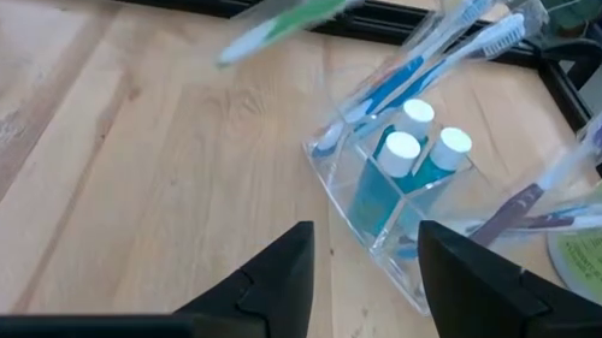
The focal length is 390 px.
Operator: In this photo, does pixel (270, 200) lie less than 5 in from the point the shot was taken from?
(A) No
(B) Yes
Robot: A
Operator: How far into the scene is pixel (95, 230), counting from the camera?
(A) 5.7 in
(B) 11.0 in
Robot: B
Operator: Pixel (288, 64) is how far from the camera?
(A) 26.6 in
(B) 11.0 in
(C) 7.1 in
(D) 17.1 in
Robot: D
